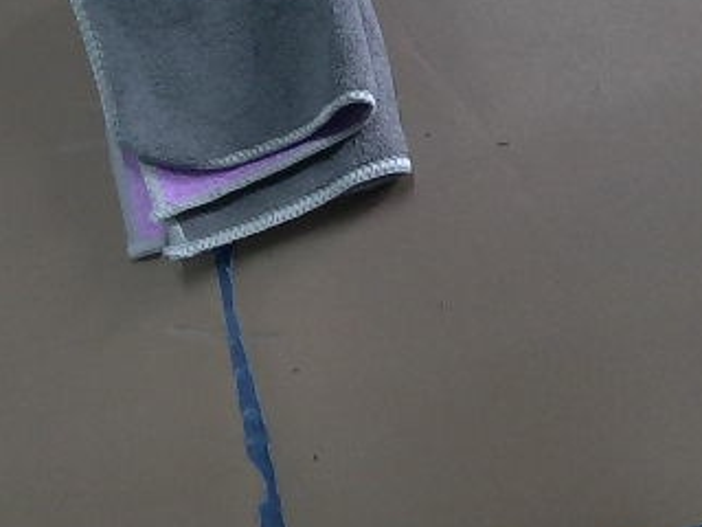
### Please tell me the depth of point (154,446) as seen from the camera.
40.3 centimeters

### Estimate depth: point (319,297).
39.4 centimeters

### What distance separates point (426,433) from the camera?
37.5 centimeters

